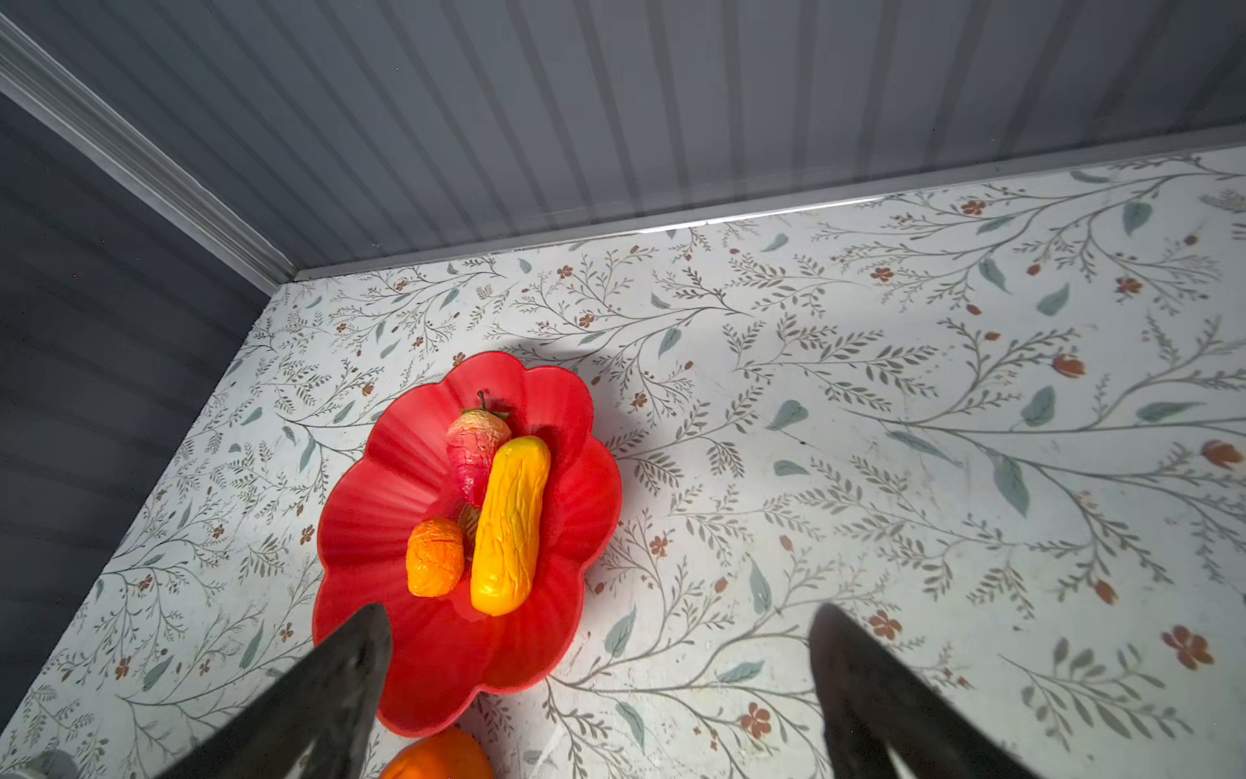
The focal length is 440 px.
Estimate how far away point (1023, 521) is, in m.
0.254
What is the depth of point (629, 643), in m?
0.289
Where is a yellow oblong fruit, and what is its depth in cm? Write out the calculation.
Position in the image: (508, 528)
Opposite edges: (478, 521), (539, 529)
Apparent size = √((539 − 478)² + (529 − 521)²) = 62 px
Physical size ≈ 4.3 cm
Depth = focal length × physical size / apparent size = 440 × 4.3 / 62 = 30.5 cm
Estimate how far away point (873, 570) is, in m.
0.266
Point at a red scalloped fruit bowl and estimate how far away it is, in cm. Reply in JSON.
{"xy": [461, 653], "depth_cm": 30.2}
